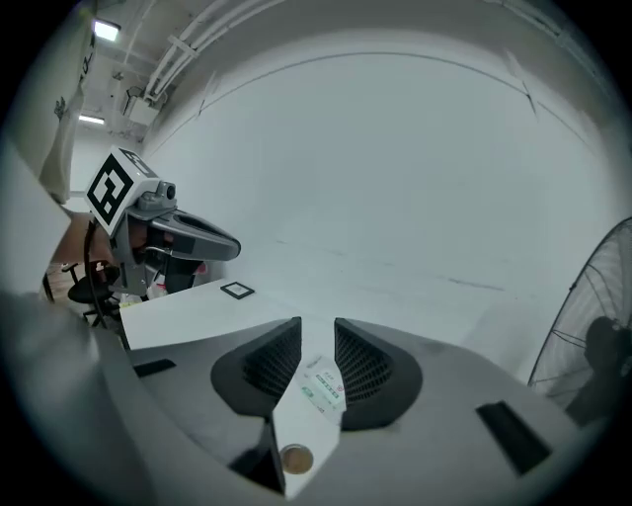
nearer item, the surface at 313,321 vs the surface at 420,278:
The surface at 420,278
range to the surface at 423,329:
48 centimetres
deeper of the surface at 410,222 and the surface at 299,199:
The surface at 299,199
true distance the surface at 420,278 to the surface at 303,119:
84 centimetres
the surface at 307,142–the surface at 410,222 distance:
54 centimetres
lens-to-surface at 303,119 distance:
57 centimetres
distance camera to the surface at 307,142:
58 centimetres
